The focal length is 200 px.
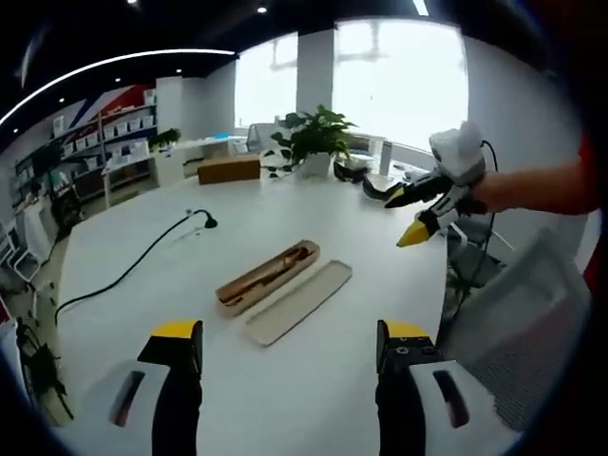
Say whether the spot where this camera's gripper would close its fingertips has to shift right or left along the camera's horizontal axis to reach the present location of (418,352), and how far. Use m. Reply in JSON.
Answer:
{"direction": "right", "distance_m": 0.057}

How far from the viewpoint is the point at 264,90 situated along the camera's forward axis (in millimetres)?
3169

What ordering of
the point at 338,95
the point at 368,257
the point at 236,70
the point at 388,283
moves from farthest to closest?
the point at 236,70, the point at 338,95, the point at 368,257, the point at 388,283

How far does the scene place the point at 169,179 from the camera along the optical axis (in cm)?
242.6

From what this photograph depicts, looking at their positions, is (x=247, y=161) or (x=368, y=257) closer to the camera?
(x=368, y=257)

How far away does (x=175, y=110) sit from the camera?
4018 millimetres

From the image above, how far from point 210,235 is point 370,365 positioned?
0.465 m

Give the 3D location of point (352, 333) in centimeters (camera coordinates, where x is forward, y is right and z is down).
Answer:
(27.4, 8.7, 16.2)

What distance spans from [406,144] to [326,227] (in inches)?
85.03

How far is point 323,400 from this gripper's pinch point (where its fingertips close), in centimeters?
17.8

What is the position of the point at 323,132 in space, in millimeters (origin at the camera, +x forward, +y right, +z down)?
(892, 129, -474)

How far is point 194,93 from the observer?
13.794 feet

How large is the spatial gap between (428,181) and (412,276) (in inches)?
8.65

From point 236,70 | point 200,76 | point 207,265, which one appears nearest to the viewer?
point 207,265

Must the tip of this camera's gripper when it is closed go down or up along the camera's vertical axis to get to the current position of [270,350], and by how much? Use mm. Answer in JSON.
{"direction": "down", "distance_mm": 121}

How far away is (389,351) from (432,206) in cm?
23.6

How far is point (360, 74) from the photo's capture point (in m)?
1.956

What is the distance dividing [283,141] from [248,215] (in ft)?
1.580

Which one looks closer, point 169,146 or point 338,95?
point 338,95

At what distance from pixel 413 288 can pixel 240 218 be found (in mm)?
495

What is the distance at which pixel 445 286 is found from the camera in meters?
0.350

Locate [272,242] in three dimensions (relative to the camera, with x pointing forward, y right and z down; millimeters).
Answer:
(479, -60, 31)

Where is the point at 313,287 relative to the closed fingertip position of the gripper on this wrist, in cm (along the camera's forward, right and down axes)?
(23.6, 3.4, 5.6)

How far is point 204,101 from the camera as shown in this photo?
4466 millimetres

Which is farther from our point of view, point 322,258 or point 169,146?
point 169,146

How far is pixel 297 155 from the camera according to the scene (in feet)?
2.941

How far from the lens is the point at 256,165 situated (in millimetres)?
895
